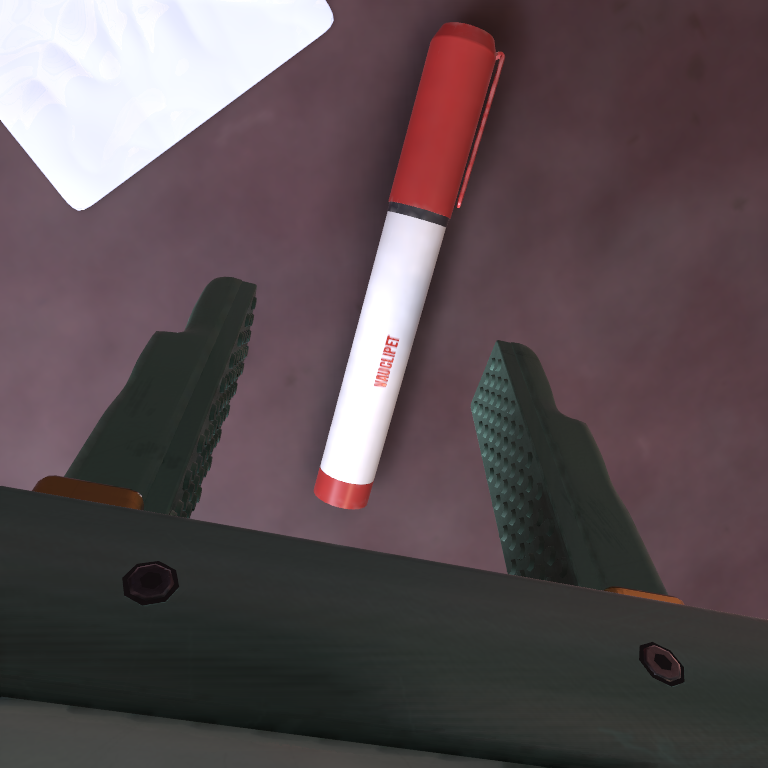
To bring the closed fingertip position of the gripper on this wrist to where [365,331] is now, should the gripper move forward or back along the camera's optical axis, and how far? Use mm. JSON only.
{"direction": "forward", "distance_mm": 28}

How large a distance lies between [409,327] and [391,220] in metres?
0.030

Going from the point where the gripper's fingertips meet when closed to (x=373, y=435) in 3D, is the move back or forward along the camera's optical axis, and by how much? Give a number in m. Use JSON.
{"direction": "forward", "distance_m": 0.033}

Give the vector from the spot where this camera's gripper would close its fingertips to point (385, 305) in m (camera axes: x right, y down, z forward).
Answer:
(0.004, -0.013, 0.024)

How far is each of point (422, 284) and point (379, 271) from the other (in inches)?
0.49

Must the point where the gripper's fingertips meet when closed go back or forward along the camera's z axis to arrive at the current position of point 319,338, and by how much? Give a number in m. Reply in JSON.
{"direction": "forward", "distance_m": 0.041}

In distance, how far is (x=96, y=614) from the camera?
53 millimetres

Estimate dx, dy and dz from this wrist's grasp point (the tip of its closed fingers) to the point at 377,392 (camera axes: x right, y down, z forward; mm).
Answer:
(1, 11, 29)

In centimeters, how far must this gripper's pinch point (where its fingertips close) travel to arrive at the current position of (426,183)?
4.9

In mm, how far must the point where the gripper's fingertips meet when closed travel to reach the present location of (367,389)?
31

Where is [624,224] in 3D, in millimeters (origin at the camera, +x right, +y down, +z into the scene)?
(73, -49, 195)

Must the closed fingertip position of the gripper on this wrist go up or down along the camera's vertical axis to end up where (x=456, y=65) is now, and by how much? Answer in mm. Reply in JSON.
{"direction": "up", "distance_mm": 72}

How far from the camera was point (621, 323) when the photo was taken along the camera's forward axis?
0.202 m

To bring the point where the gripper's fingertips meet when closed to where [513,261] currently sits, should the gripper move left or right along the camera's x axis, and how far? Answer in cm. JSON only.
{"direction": "right", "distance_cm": 4.3}

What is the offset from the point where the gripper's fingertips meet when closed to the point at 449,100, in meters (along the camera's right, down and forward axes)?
(0.020, -0.064, 0.012)

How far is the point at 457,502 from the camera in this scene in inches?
8.30

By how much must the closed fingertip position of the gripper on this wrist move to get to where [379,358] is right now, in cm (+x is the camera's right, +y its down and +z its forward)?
(0.2, 0.2, 2.7)

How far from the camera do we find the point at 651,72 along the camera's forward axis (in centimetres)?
18.5

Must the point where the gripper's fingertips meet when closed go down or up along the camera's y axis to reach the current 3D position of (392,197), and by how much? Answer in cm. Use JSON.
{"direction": "up", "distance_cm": 4.2}

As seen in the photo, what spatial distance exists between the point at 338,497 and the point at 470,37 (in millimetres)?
129
